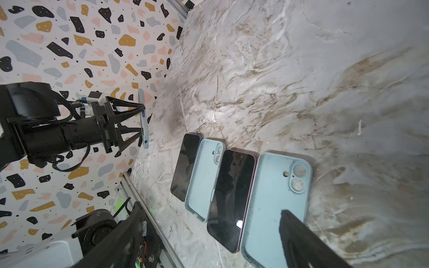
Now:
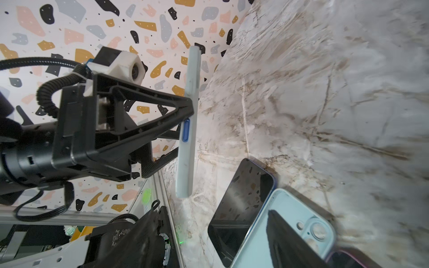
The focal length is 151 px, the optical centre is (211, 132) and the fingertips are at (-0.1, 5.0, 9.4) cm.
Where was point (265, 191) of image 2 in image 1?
[197, 145]
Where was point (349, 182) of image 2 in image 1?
[228, 121]
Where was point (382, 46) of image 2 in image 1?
[232, 57]
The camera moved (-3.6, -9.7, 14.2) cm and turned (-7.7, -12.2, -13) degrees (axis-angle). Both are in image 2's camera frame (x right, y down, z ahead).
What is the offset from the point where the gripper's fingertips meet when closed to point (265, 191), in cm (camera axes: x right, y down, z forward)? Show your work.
In image 1: (197, 145)
Lens distortion: small
Without the rotation = (197, 145) rotated by (7.7, 12.2, 13) degrees = (229, 125)
Shift in y = 125 − 191 = -66 px
Pixels from centre = 125 − 132 = -7 px
Depth = (focal length × move down − pixels from centre × move ahead) / shift = (151 × (-9.7) − (-7) × 14.2) / (-66) = (-1464.7 − (-99.4)) / (-66) = -1365.3 / (-66) = 20.7 cm
Right of the camera ≈ 7.4 cm
Down from the camera ≈ 7.6 cm
Offset = (right, down, depth) − fingertips = (7.4, 7.6, 20.7) − (-0.1, 5.0, 9.4) = (7.5, 2.6, 11.3) cm
Between the fingers? no
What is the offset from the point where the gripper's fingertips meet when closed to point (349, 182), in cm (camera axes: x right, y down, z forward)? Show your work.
In image 1: (228, 121)
Lens distortion: small
Without the rotation = (228, 121) rotated by (7.7, 12.2, 13) degrees = (267, 108)
Shift in x = 267 − 349 = -82 px
Pixels from centre = 267 − 211 = 56 px
Depth = (focal length × move right − pixels from centre × move ahead) / shift = (151 × (-3.6) − 56 × 14.2) / (-82) = (-543.6 − 795.2) / (-82) = -1338.8 / (-82) = 16.3 cm
Right of the camera ≈ 15.0 cm
Down from the camera ≈ 5.1 cm
Offset = (right, down, depth) − fingertips = (15.0, 5.1, 16.3) − (-0.1, 5.0, 9.4) = (15.1, 0.1, 6.9) cm
Between the fingers? no
